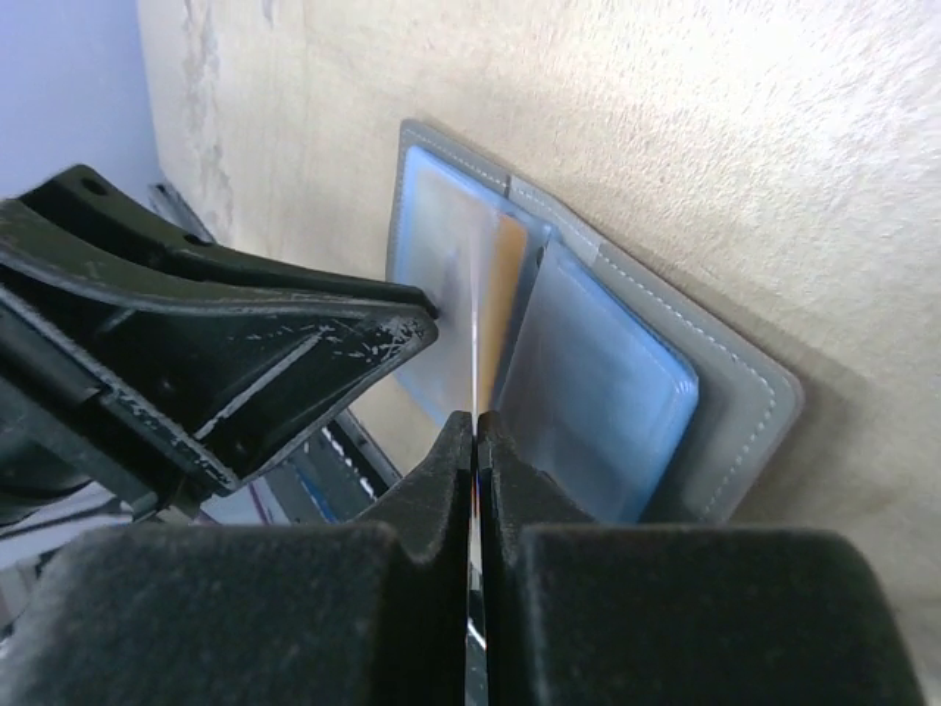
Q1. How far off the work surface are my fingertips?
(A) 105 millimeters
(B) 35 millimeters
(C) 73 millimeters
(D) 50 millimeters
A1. B

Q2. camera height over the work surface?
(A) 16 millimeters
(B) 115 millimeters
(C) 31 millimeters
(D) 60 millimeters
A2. B

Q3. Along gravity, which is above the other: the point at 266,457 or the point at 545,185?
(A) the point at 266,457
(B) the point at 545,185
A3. A

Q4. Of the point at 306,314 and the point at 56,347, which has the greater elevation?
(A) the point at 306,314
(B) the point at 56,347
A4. B

